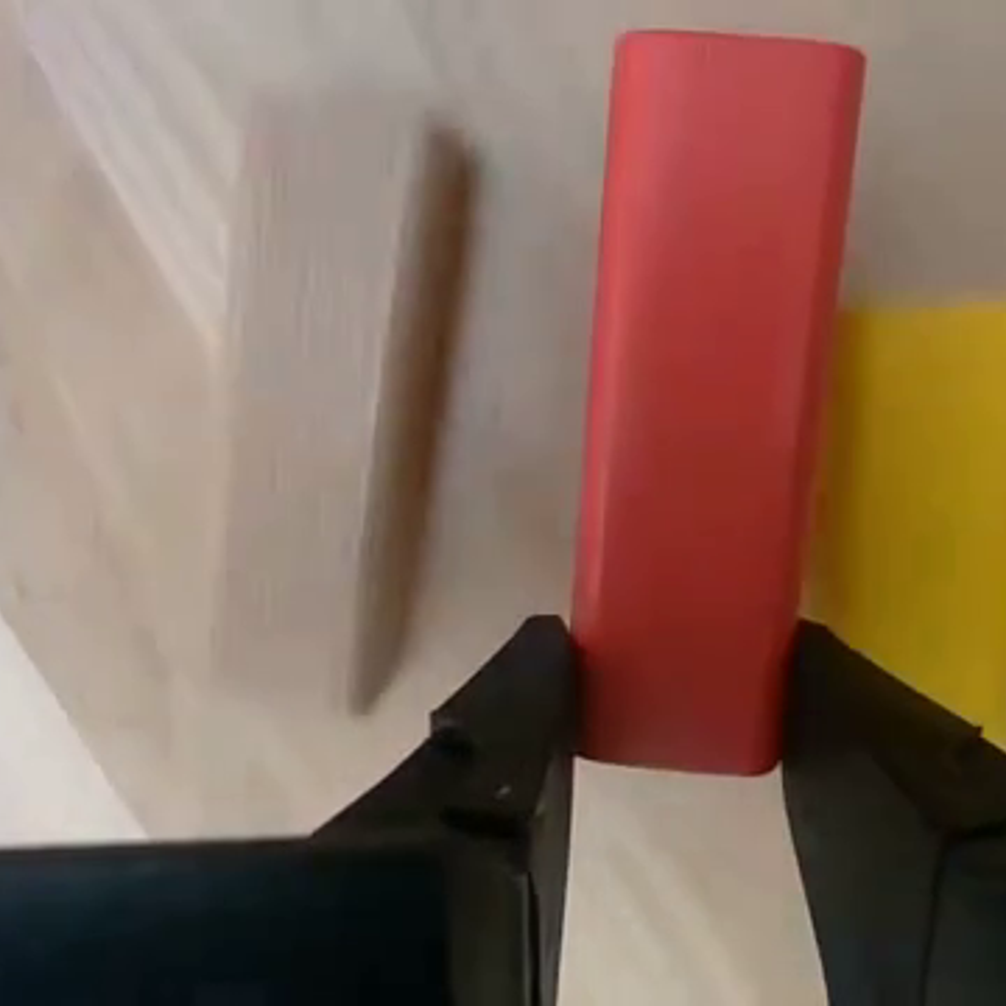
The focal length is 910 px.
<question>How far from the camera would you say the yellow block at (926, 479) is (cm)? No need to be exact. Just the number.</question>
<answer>11</answer>
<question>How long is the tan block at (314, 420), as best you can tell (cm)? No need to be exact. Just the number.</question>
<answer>9</answer>
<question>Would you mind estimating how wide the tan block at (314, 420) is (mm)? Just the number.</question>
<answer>31</answer>
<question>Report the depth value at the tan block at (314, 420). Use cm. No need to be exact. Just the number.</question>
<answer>13</answer>
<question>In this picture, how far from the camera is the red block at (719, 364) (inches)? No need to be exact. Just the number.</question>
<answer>3</answer>
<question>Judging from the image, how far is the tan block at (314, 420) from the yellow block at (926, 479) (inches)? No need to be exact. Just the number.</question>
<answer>3</answer>
